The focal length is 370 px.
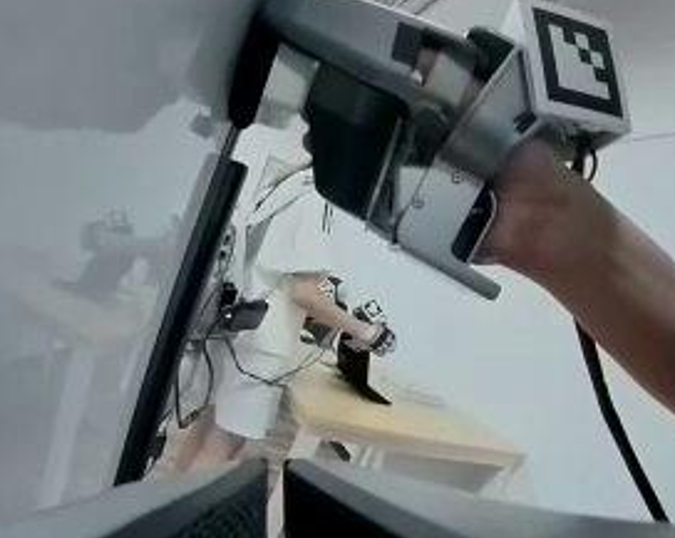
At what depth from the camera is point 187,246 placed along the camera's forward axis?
22.9 cm

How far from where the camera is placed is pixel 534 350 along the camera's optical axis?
1.710m

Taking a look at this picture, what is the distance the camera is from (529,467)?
4.970 ft

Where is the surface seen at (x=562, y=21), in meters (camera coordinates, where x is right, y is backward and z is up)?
(0.116, -0.159, 0.122)

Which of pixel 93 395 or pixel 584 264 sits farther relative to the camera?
pixel 584 264

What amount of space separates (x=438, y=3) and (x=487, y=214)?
2.488 metres

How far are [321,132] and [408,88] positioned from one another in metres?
0.074

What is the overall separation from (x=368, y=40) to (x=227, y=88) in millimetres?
76

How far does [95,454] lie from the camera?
0.170 metres

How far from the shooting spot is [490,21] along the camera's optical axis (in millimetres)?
2003

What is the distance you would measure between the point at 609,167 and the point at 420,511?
2051 mm

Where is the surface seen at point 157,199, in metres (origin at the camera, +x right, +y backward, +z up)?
(-0.076, -0.147, 0.031)

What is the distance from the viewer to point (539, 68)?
0.155 metres

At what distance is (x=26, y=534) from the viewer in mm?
45

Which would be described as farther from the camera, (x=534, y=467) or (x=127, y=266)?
(x=534, y=467)

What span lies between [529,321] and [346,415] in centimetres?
112.9

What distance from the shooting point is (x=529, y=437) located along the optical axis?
61.97 inches

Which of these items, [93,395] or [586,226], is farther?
[586,226]

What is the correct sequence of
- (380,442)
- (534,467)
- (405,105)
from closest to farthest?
1. (405,105)
2. (380,442)
3. (534,467)

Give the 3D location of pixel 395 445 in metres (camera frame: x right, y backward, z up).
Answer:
(0.205, -1.183, -0.583)

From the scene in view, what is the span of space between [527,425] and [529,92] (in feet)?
6.041

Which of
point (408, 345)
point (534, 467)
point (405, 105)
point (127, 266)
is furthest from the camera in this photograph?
point (408, 345)

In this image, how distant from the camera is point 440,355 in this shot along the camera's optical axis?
7.321 feet
